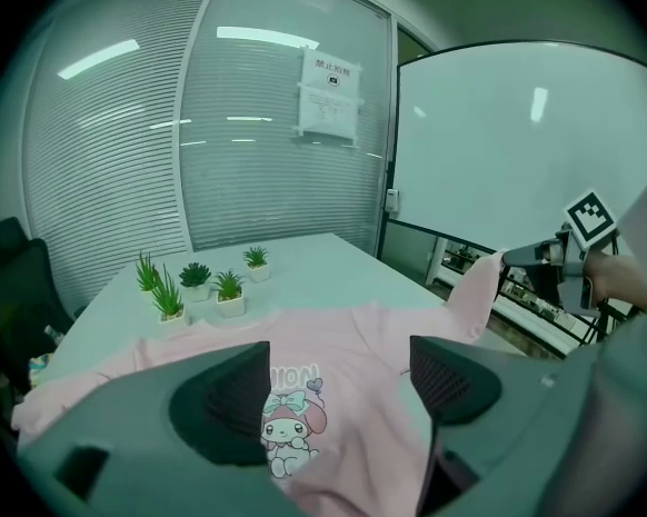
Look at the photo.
point x=325, y=214 camera depth:
90.6cm
estimated 3D distance, point x=369, y=215 to point x=375, y=360:
95.2cm
camera-to-point x=350, y=133 distance:
76.1cm
depth of point x=369, y=215:
104.0cm
